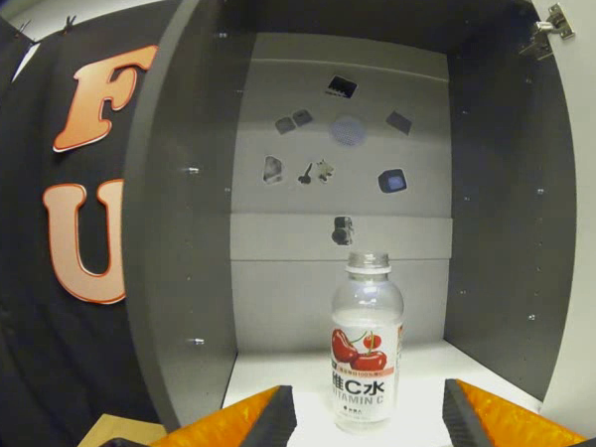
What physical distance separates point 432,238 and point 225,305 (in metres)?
0.334

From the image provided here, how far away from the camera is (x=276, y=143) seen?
47.6 cm

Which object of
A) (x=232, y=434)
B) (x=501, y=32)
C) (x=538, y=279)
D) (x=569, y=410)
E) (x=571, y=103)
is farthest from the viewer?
(x=501, y=32)

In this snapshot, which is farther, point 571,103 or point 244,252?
point 244,252

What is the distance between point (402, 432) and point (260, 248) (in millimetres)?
333

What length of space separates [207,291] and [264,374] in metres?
0.163

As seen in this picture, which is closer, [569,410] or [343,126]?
[569,410]

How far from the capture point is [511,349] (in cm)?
28.8

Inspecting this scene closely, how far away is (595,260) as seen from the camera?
0.563ft

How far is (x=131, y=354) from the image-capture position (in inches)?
23.51

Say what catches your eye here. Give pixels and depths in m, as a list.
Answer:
- open cabinet [200, 213]: 0.298 m
- bottle [366, 344]: 0.228 m

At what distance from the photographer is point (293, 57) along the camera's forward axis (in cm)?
47.6

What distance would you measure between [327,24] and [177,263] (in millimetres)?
478

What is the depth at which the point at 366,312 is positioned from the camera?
0.234m

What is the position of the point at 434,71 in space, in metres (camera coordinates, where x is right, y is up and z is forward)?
(0.231, 0.327, 0.477)

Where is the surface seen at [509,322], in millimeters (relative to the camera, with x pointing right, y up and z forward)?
(253, -138, 303)

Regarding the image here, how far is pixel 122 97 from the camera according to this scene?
63.7cm

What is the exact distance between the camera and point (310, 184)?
0.473 metres
